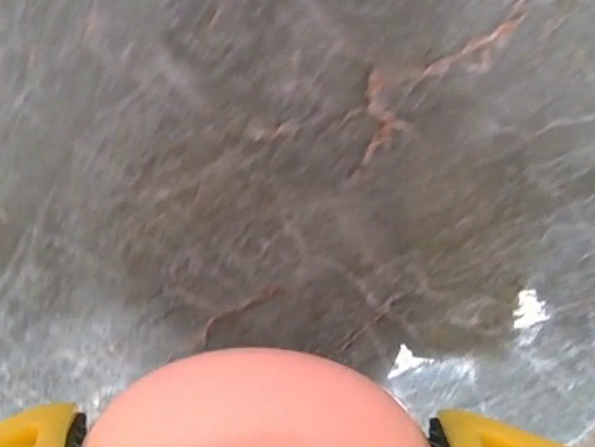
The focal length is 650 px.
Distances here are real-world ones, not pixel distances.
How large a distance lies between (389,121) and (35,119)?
54 mm

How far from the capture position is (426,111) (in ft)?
0.30

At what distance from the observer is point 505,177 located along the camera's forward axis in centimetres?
9.5

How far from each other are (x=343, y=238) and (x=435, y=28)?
0.03 metres

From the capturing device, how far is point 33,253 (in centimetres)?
10.6

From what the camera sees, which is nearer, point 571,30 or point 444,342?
point 571,30

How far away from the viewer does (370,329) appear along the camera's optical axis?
0.350ft

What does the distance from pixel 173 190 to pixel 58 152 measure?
0.02 meters

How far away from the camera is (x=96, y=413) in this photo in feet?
0.39

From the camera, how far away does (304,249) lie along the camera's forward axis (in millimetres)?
102

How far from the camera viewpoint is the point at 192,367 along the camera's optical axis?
8.0 cm

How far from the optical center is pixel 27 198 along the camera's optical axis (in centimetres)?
10.2

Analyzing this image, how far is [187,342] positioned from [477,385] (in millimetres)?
49

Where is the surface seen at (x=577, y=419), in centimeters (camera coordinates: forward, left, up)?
(11.1, -4.7, -3.3)

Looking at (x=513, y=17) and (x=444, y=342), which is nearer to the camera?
(x=513, y=17)

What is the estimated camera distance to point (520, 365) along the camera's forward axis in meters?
0.11

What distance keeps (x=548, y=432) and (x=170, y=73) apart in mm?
86

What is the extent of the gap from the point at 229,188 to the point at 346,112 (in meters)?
0.02

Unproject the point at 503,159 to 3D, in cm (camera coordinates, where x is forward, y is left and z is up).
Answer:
(9.4, -3.0, 0.9)

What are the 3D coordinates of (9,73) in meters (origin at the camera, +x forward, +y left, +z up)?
(0.094, 0.043, 0.023)
